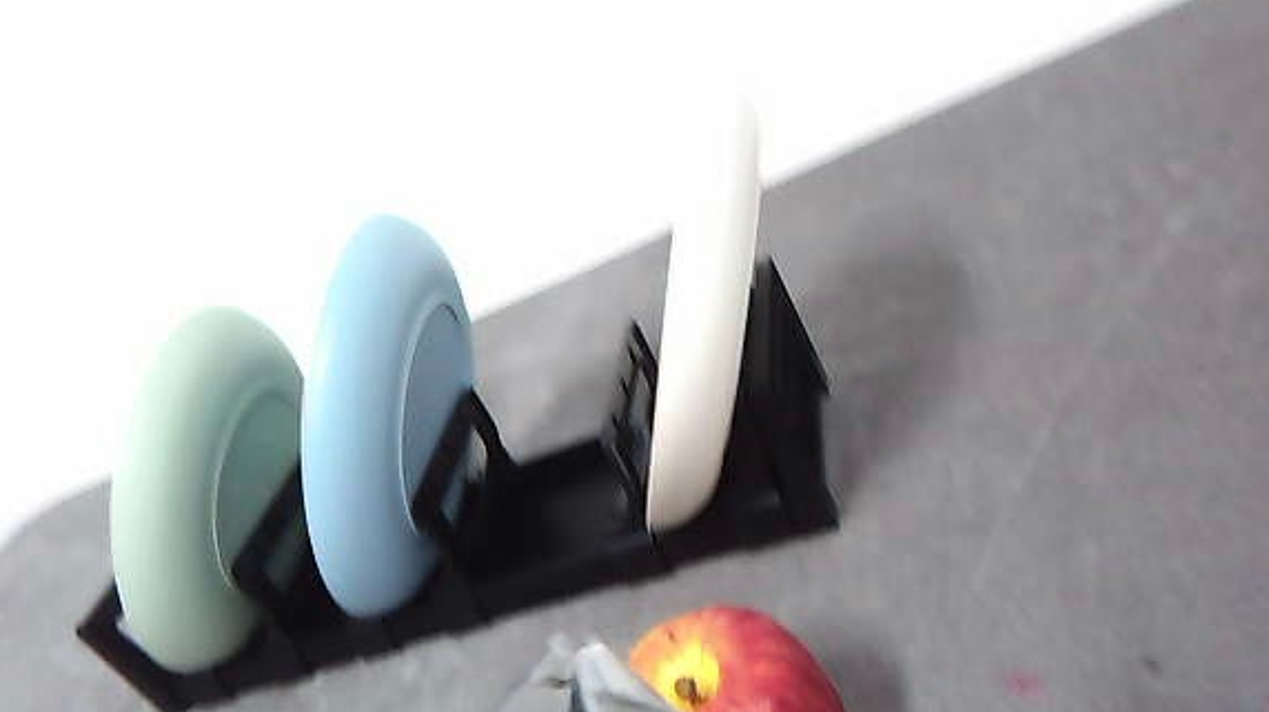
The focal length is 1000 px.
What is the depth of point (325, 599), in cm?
55.1
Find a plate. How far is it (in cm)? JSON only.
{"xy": [393, 360], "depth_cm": 42.0}
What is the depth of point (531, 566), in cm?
49.9
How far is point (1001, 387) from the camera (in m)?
0.434
